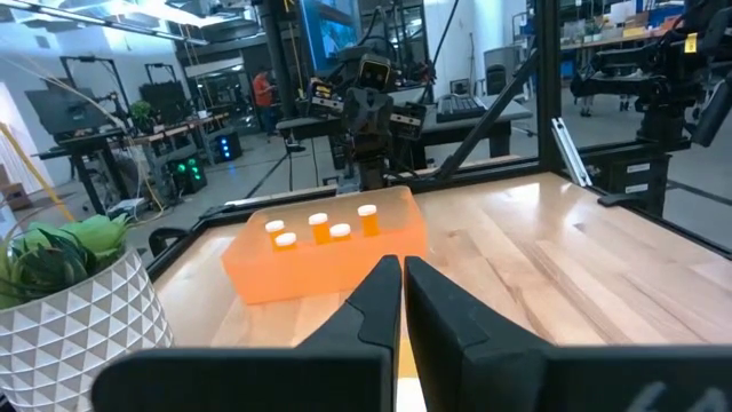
Compare the depth of the point at x=164, y=25 and the point at x=21, y=118. Which is farther?
=> The point at x=164, y=25
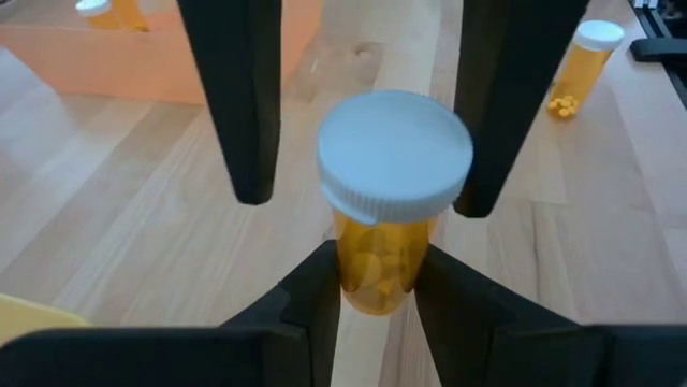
Compare the depth of the point at x=180, y=247 and the point at x=176, y=181. Which is farther?
=> The point at x=176, y=181
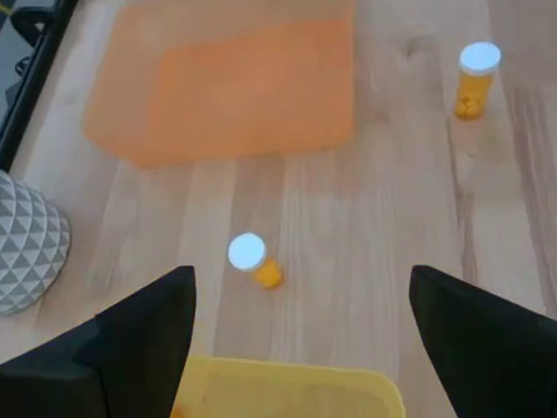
Compare the depth of the point at x=533, y=14 and the point at x=158, y=24. Which is farther?
=> The point at x=158, y=24
